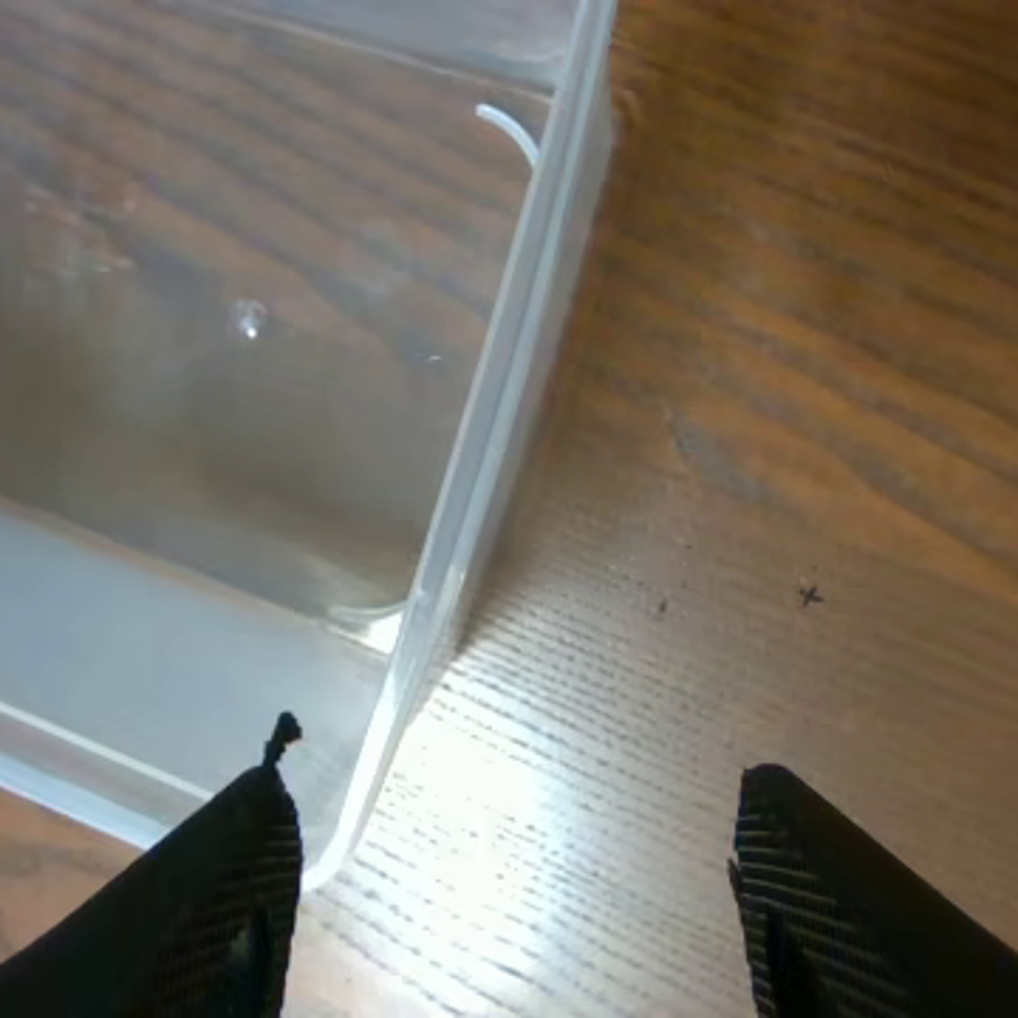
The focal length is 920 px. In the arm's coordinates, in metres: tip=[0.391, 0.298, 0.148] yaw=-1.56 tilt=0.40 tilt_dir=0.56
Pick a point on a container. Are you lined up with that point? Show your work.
Container: pixel (97, 270)
Going straight down, the gripper lands at: (641, 586)
Gap right in the image ≈ -0.162 m
Gap up in the image ≈ 0.089 m
Image right, in the arm's axes = (cos(yaw), sin(yaw)) = (cos(-1.56), sin(-1.56)) = (0.011, -1.000)
Image up, in the arm's axes = (-sin(yaw), cos(yaw)) = (1.000, 0.011)
Move = gap right · image right + gap up · image up = -0.162 · (0.011, -1.000) + 0.089 · (1.000, 0.011) = (0.087, 0.163) m
Goal = tip + move = (0.391, 0.298) + (0.087, 0.163) = (0.478, 0.461) m
Distance to move = √(0.087² + 0.163²) = 0.185 m
Lined up (within 0.02 m)? 0.185 ≥ 0.02, so no
